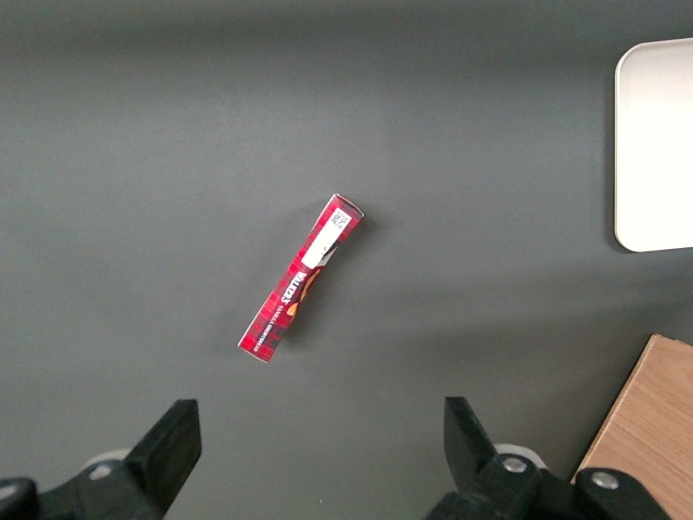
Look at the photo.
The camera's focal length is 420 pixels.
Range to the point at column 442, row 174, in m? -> 0.542 m
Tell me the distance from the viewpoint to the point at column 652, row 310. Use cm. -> 57.7 cm
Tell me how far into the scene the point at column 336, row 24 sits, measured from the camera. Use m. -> 0.512 m
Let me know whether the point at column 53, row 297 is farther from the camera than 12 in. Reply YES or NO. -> YES
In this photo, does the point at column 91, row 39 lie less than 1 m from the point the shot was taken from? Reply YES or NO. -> YES
